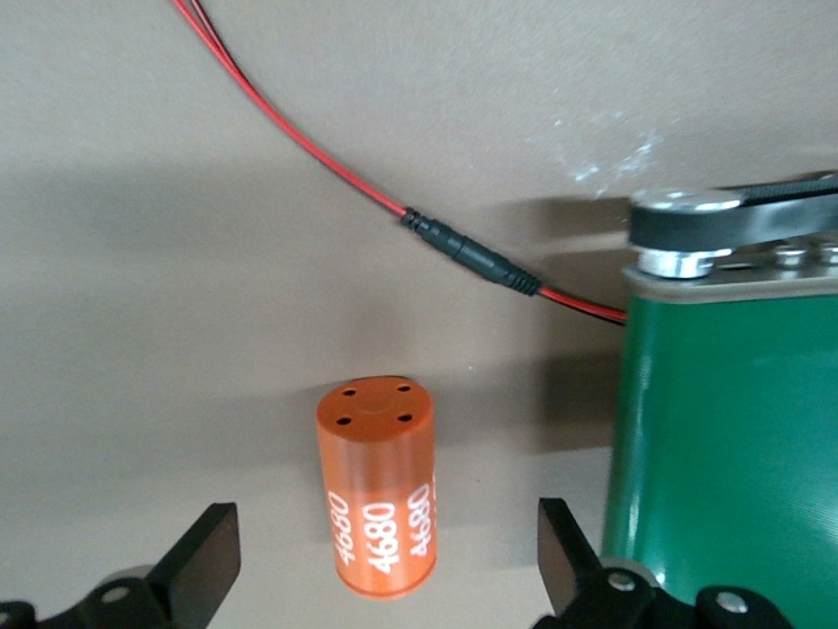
How far must the jaws travel forward to reach the level of the orange cylinder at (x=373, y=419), in inches? Answer in a sentence. Answer: For the fingertips to be even with the orange cylinder, the arm must advance 1.0 in.
Which way is the orange cylinder from the fingertips, left or right, and how far, in inches? Answer in a sentence. Answer: With respect to the gripper tips, the lateral displacement of the orange cylinder is 0.3 in left.
